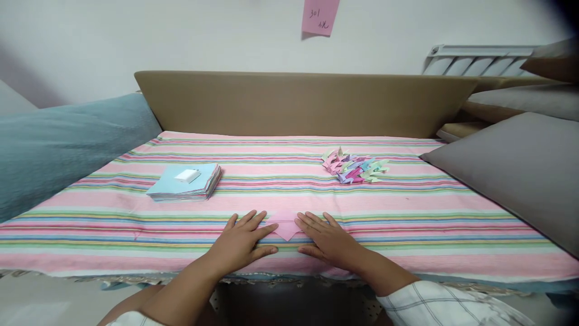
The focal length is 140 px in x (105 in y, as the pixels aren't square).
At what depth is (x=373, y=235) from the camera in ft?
1.056

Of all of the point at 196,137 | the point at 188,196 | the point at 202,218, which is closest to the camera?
the point at 202,218

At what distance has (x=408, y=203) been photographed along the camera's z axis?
1.263ft

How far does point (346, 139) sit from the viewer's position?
2.446ft

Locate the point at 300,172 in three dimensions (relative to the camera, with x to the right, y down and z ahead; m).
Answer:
(0.059, 0.040, 0.505)

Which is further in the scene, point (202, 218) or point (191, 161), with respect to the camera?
point (191, 161)

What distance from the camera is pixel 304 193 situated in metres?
0.412

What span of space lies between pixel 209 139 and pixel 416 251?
856mm

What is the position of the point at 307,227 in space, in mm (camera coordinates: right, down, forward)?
(52, 183, 313)

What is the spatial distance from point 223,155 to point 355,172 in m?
0.497

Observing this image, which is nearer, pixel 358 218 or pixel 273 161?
pixel 358 218

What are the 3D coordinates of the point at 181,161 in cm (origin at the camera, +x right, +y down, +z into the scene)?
(-39.3, -1.3, 55.3)

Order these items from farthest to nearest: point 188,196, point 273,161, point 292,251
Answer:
point 273,161
point 188,196
point 292,251

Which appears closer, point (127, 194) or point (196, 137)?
point (127, 194)

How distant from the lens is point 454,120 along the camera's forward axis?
0.748 metres

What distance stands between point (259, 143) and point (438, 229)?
26.16 inches

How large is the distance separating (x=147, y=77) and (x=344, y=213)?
1040mm

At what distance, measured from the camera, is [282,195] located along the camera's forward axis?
1.334ft

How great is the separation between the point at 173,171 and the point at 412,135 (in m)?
1.116

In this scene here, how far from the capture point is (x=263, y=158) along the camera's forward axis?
1.885 ft

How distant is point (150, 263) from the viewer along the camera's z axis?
286 mm

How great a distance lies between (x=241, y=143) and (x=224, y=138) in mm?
115

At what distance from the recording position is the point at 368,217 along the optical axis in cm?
36.0
